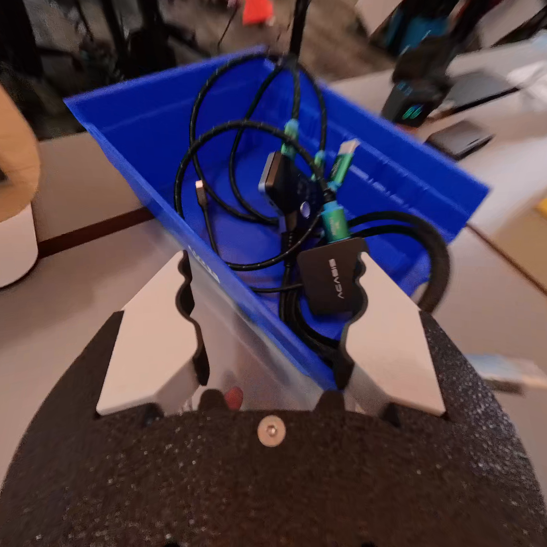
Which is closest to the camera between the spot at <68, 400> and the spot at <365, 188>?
spot at <68, 400>
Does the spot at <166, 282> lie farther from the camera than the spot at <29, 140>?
No.
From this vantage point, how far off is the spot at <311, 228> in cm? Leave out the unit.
20.3
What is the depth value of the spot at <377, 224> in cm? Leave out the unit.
26.9
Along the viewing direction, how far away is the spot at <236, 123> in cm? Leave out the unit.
20.1
